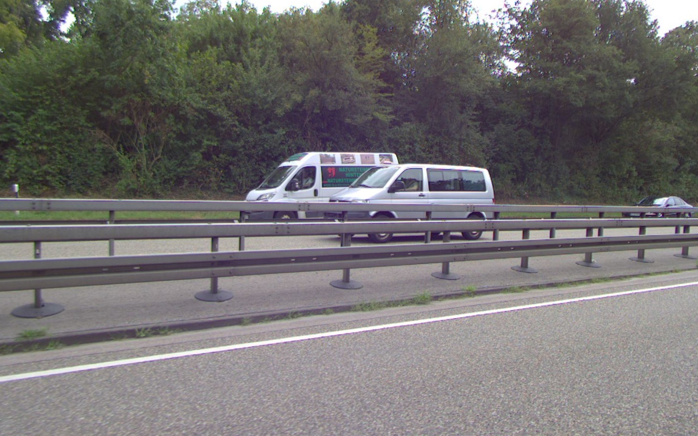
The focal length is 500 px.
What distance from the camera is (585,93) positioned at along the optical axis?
105 feet

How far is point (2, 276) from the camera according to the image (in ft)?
17.0

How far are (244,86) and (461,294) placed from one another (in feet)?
64.8

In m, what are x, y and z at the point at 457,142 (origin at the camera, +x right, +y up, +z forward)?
(6.73, 4.51, 31.05)

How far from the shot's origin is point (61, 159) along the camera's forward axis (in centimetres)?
2021

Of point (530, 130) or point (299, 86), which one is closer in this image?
point (299, 86)

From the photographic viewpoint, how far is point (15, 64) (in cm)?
2238

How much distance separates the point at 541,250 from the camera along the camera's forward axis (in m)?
9.51

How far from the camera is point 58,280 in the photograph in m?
5.44

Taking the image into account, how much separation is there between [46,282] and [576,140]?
4167cm

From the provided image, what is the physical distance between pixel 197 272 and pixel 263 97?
1888 centimetres

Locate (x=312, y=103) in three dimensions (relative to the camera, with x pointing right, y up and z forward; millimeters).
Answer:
(-1844, 5527, 24917)

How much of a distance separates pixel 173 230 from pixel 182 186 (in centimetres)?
1756

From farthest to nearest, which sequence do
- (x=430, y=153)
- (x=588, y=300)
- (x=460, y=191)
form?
1. (x=430, y=153)
2. (x=460, y=191)
3. (x=588, y=300)

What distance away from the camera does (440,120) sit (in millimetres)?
30831

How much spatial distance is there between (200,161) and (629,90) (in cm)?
3154

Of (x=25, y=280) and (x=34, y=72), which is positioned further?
(x=34, y=72)

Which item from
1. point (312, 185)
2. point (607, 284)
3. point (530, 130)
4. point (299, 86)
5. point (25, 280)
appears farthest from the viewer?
point (530, 130)

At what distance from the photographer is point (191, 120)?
22694 millimetres

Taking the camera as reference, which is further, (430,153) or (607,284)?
(430,153)

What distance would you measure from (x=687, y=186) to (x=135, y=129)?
5004cm

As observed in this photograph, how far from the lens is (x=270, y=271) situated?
24.9 feet

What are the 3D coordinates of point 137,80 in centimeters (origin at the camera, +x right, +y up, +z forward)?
(-1053, 661, 2473)
